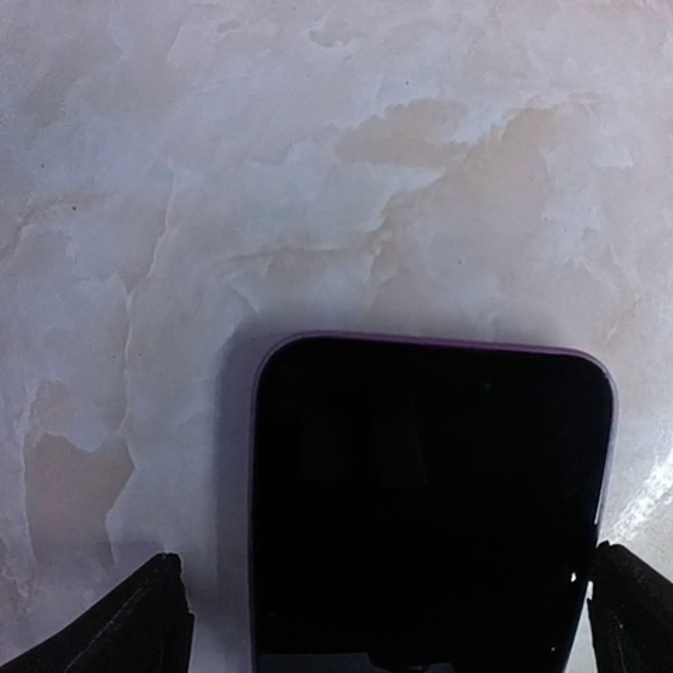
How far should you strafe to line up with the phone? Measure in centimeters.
right 0.8

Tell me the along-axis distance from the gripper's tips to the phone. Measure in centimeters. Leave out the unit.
0.7

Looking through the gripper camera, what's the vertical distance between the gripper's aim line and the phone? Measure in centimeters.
up 2.5

